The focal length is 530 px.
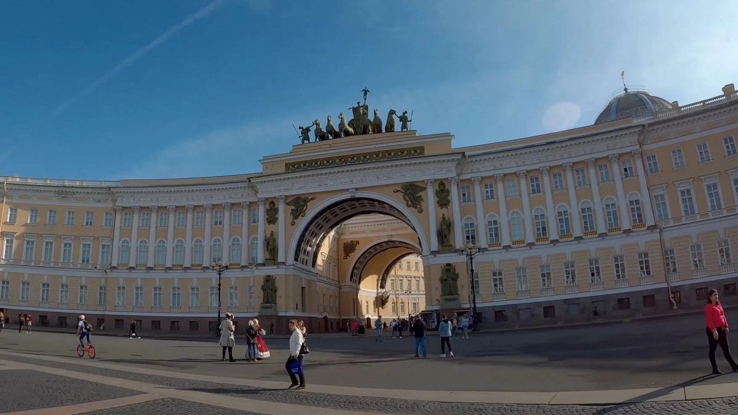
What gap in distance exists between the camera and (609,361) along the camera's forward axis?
16375 mm

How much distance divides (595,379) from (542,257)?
115 feet

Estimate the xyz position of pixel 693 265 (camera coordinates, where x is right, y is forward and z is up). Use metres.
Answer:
(25.78, 41.81, -4.64)

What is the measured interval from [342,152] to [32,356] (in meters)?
35.3

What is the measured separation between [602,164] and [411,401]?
4155 centimetres

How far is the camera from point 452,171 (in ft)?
164

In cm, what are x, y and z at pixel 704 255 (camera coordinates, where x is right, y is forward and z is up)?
(2646, 4150, -378)

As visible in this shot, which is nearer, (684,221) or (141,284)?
(684,221)

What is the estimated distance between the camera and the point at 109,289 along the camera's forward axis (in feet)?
185

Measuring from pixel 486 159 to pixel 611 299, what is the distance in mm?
16415

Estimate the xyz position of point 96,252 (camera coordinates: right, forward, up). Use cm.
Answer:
(-2965, 5719, -495)

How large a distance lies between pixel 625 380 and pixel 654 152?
126ft

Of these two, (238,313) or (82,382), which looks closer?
(82,382)

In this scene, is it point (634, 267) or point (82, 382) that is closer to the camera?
point (82, 382)

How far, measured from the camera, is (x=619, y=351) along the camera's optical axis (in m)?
18.8

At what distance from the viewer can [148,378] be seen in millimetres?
16000

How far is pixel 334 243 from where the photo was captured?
72188mm

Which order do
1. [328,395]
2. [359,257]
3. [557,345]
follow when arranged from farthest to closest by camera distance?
[359,257] → [557,345] → [328,395]

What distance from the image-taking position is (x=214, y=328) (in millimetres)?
52219

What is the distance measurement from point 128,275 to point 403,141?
32780mm

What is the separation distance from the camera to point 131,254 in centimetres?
5722

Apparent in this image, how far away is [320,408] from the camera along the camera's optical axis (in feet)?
35.6

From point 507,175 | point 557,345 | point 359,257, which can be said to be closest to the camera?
point 557,345
